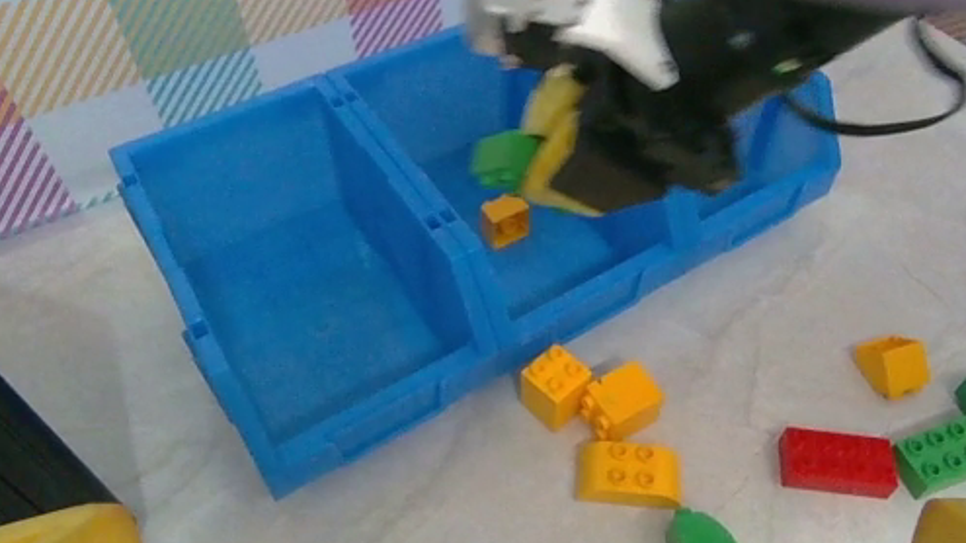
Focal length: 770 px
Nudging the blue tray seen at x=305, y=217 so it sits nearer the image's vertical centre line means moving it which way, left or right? right
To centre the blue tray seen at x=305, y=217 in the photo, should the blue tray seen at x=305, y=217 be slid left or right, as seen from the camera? right
